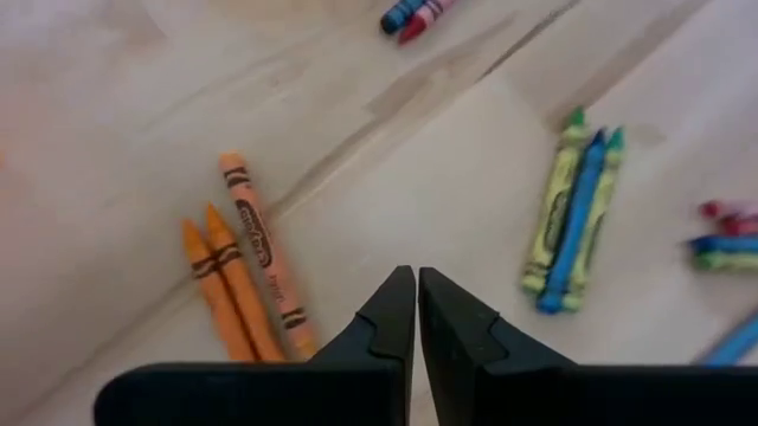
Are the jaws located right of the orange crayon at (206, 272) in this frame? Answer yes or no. Yes.
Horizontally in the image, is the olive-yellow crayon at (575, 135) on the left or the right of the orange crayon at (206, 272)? Right.
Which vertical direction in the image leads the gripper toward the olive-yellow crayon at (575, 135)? Up.
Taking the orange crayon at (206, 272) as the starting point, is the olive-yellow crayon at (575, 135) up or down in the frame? Up.
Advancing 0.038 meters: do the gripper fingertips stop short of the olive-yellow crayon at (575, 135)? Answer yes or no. Yes.
